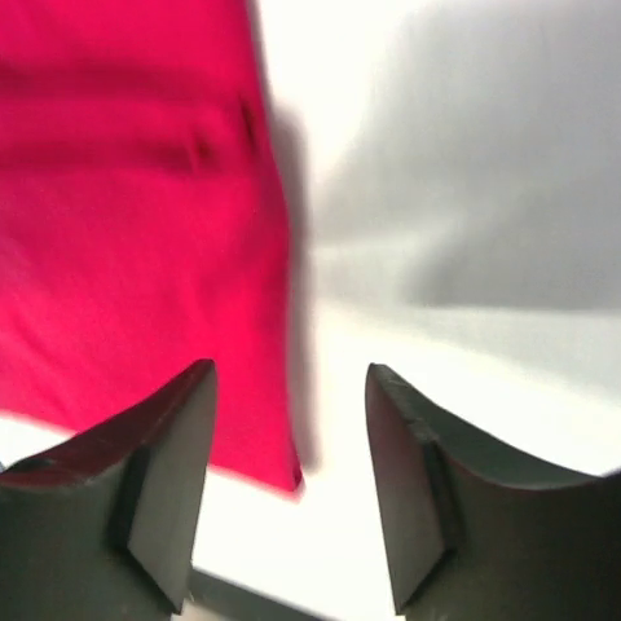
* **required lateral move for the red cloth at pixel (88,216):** left
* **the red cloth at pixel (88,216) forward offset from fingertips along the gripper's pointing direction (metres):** 0.055
